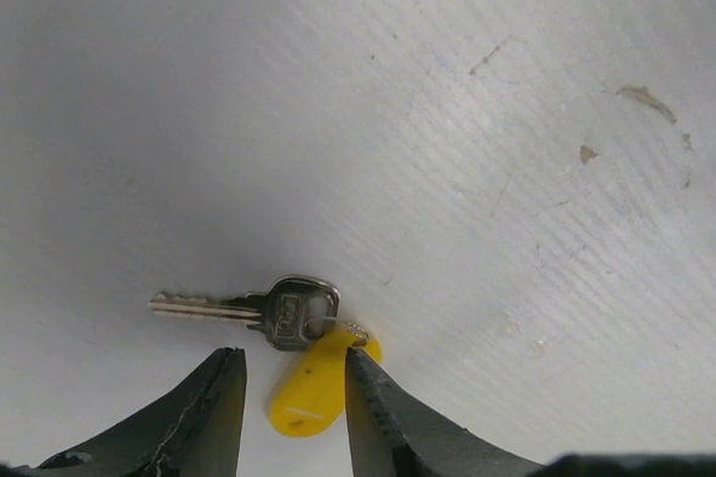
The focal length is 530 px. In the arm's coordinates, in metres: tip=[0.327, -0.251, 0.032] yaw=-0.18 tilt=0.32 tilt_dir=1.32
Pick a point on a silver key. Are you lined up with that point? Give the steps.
Silver key: at (290, 311)
Going straight down, the gripper lands at: (293, 346)
Offset right in the image ≈ -0.001 m
Offset up in the image ≈ 0.012 m
Image right, in the arm's axes = (cos(yaw), sin(yaw)) = (cos(-0.18), sin(-0.18)) = (0.984, -0.179)
Image up, in the arm's axes = (-sin(yaw), cos(yaw)) = (0.179, 0.984)
Move = offset right × image right + offset up × image up = -0.001 × (0.984, -0.179) + 0.012 × (0.179, 0.984) = (0.001, 0.012) m
Goal = tip + move = (0.327, -0.251) + (0.001, 0.012) = (0.328, -0.239) m
Distance to move = √(0.001² + 0.012²) = 0.012 m
Lined up (within 0.02 m)? 0.012 < 0.02, so yes
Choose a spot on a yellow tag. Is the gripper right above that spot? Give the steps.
Yellow tag: at (308, 404)
Going straight down, the gripper lands at: (293, 346)
Offset right in the image ≈ 0.005 m
Offset up in the image ≈ -0.020 m
Image right, in the arm's axes = (cos(yaw), sin(yaw)) = (cos(-0.18), sin(-0.18)) = (0.984, -0.179)
Image up, in the arm's axes = (-sin(yaw), cos(yaw)) = (0.179, 0.984)
Move = offset right × image right + offset up × image up = 0.005 × (0.984, -0.179) + (-0.020) × (0.179, 0.984) = (0.001, -0.021) m
Goal = tip + move = (0.327, -0.251) + (0.001, -0.021) = (0.328, -0.272) m
Distance to move = √(0.001² + (-0.021)²) = 0.021 m
Lined up (within 0.02 m)? 0.021 ≥ 0.02, so no
